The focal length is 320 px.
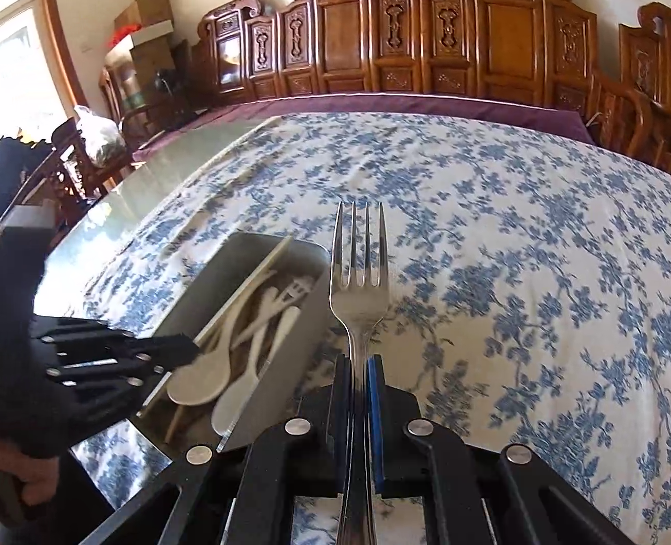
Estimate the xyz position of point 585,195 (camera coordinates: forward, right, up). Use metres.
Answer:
(0.342, 0.358, 0.118)

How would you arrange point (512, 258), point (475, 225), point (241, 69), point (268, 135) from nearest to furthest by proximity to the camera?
point (512, 258) < point (475, 225) < point (268, 135) < point (241, 69)

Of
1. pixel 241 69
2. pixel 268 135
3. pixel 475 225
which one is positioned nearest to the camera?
pixel 475 225

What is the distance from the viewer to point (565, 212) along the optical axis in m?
0.325

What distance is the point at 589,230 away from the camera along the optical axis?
296 millimetres

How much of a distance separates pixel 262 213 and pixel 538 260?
353mm

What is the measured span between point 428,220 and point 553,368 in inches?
8.49

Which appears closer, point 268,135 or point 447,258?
point 447,258

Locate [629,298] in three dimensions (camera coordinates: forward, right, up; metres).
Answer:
(0.221, 0.304, -0.022)

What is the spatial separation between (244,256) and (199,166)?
1.431 ft

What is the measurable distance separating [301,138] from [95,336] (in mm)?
548

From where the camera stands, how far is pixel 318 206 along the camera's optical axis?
414 mm

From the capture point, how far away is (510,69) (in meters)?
0.872

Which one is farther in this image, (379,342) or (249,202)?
(249,202)

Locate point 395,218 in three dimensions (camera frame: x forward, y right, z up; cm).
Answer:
(36.7, 7.0, 6.4)

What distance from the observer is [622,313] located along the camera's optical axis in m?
0.213

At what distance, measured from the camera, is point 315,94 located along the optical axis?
1.334 metres

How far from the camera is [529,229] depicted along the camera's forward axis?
0.312m

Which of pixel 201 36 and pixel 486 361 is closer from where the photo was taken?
pixel 486 361

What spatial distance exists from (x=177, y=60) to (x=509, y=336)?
2.308 meters

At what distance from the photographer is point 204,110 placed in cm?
162.0

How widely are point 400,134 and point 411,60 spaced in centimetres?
80.9

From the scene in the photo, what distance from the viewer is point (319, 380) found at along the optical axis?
9.64 inches
